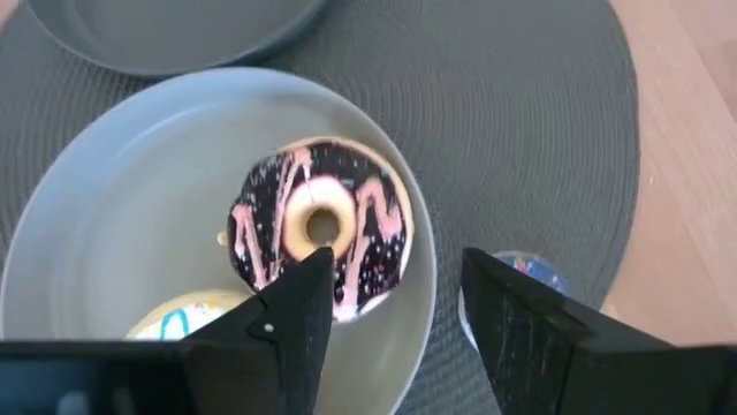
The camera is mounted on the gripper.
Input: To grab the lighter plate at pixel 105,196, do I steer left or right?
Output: left
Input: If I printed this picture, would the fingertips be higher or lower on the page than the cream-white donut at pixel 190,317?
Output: higher
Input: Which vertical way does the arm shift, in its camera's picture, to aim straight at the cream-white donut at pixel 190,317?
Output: down
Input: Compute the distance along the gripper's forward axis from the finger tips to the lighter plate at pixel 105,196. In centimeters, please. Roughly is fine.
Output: 9 cm
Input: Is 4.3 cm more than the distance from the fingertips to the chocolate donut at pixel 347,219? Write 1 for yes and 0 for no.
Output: 0
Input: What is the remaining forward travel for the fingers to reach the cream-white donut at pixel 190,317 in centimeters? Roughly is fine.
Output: 3 cm
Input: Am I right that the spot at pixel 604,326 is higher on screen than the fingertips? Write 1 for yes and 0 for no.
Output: 0
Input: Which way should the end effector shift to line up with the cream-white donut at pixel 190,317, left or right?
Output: left
